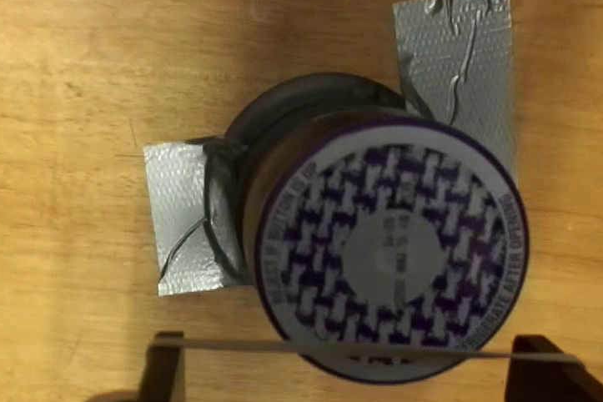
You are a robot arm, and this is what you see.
Could a parallel gripper set to 1.4 inches close around the patterned lid? Yes or no? Answer: no
